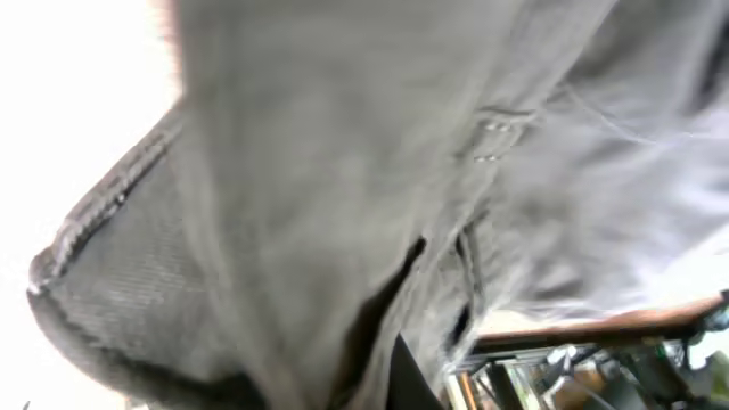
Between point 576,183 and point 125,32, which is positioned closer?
point 125,32

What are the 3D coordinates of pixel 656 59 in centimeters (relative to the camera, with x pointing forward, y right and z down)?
(19.3, 15.4, -7.7)

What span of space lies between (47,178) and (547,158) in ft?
0.85

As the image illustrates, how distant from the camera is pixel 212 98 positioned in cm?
14.1

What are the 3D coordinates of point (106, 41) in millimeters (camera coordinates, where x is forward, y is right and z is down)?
(129, -91, -58)

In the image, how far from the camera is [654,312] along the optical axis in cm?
48.2

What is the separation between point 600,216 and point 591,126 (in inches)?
3.11

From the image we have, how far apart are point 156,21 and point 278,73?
1.74 inches

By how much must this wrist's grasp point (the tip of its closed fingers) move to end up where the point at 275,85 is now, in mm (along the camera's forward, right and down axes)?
(52, -35, -82)

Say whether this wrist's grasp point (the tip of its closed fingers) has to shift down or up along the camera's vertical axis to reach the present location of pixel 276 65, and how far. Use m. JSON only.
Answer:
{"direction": "up", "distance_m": 0.089}

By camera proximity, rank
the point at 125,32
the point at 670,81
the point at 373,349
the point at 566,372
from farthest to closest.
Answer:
1. the point at 566,372
2. the point at 670,81
3. the point at 125,32
4. the point at 373,349

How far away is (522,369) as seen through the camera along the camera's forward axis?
1.580 ft

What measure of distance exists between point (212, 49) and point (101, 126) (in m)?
0.06

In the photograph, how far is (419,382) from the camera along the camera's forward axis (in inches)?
2.46

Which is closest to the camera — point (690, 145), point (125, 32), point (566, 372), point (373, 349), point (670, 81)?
point (373, 349)

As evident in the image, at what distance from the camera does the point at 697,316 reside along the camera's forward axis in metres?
0.52

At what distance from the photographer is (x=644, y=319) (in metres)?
0.49

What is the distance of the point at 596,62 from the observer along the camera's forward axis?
0.19 meters

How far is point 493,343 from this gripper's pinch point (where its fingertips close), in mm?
403

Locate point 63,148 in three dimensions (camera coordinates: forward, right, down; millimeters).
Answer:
(154, -127, -24)

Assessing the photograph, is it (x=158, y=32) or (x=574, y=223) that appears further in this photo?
(x=574, y=223)

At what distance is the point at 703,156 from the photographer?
0.23 meters

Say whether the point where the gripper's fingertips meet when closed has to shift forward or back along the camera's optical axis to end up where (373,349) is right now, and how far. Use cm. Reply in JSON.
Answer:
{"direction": "back", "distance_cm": 2.1}

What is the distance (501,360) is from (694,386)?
0.33 m

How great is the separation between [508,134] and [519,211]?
0.06m

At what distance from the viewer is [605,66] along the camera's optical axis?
0.19 m

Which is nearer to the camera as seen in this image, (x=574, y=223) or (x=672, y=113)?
(x=672, y=113)
